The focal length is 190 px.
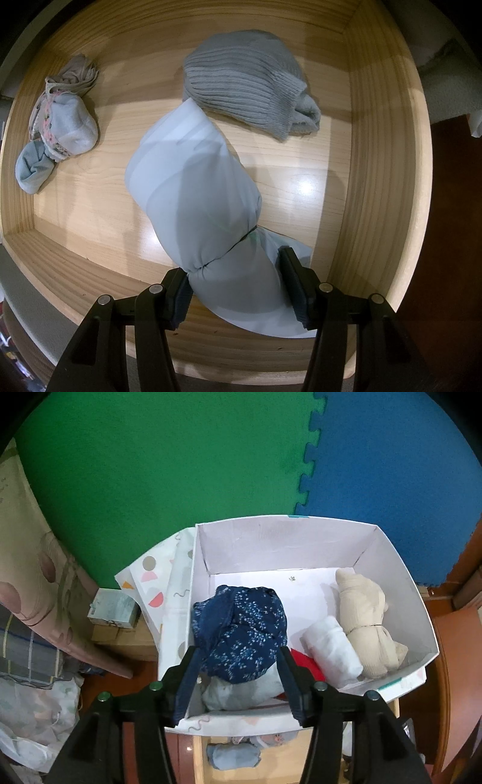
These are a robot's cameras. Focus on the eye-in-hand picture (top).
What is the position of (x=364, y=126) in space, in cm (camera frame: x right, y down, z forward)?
(9.5, -5.9, 10.4)

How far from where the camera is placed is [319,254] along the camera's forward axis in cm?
12.6

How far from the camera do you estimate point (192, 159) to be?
3.23 inches

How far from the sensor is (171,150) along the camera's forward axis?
0.082 m

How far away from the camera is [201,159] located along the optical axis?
83 millimetres

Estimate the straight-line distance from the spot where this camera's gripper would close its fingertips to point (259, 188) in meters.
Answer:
0.051

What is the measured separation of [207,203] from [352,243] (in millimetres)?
103

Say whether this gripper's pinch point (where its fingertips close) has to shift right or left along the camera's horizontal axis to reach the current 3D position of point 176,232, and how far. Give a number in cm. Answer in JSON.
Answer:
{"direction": "left", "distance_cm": 2.9}

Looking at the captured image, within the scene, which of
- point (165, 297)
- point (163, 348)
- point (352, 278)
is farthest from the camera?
point (352, 278)

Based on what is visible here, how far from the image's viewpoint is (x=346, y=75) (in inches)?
4.31

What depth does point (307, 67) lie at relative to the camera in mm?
110

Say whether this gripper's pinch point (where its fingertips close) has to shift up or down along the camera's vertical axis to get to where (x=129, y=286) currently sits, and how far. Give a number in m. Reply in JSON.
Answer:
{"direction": "down", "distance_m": 0.032}

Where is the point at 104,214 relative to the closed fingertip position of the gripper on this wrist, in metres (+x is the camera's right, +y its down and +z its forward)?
(-0.117, -0.029, 0.004)

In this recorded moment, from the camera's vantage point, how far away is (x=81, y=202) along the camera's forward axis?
13.2 cm

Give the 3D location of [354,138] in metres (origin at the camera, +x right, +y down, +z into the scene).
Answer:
(0.090, -0.051, 0.114)

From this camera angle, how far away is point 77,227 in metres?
0.137

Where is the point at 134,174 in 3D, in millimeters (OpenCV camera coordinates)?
(-53, -16, 86)

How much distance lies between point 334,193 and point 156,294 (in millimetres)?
125

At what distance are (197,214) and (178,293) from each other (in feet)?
0.119

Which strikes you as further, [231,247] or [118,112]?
[118,112]

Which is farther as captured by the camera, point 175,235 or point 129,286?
point 129,286

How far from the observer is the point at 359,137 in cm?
11.0

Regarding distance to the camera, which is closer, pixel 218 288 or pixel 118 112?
pixel 218 288

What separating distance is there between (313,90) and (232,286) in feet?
0.466

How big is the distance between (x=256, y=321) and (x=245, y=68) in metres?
0.129

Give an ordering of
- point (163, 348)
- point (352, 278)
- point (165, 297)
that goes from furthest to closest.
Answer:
point (352, 278), point (165, 297), point (163, 348)

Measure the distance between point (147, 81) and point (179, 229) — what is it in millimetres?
128
